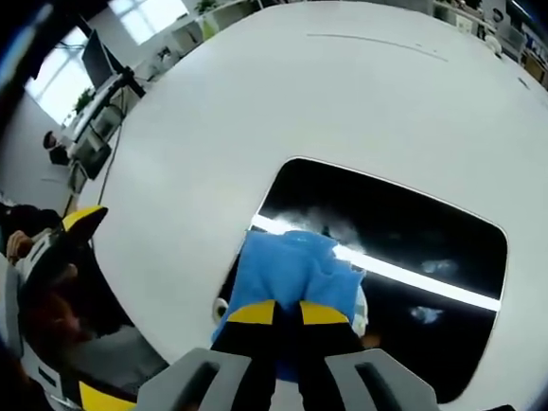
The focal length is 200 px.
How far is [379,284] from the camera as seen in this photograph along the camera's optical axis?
0.115 meters

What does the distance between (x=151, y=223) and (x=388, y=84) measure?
346 millimetres

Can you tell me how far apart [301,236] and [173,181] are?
0.595 feet

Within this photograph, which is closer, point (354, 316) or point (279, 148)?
point (354, 316)

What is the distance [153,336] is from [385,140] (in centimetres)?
30.9

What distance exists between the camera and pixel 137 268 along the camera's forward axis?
18.8cm

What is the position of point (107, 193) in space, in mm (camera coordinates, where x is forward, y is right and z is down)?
(283, -319, -26)

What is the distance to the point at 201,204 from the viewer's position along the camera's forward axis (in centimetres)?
19.3

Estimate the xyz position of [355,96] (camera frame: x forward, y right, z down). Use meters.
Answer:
(0.197, 0.096, -0.131)

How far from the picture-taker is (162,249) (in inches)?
7.33

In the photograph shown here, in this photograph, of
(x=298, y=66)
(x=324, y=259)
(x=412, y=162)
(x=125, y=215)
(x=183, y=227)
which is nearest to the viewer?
(x=324, y=259)

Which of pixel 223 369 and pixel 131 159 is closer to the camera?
pixel 223 369

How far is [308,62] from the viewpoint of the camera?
0.254 m

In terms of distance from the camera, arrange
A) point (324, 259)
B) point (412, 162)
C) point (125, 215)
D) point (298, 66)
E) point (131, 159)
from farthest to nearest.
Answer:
point (131, 159)
point (298, 66)
point (125, 215)
point (412, 162)
point (324, 259)

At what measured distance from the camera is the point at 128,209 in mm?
235

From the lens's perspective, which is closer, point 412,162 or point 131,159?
point 412,162

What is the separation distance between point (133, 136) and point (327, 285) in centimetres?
44.9

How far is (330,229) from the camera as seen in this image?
141mm

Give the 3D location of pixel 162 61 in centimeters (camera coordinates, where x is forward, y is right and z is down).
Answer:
(299.1, -244.8, -318.3)

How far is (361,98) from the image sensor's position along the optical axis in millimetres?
194

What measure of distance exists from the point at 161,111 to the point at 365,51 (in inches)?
15.97

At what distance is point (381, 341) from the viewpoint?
3.83 inches

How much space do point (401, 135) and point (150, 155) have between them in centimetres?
34.3
